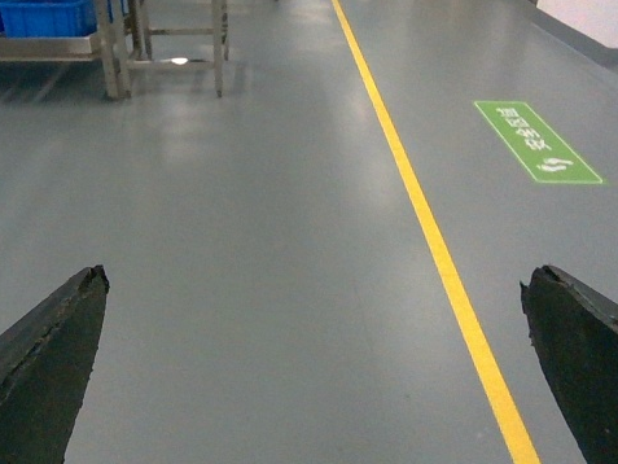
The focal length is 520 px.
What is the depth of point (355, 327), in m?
1.381
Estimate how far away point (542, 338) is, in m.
0.095
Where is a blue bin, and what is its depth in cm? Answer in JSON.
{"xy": [49, 13], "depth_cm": 227.9}
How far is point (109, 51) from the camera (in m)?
2.476
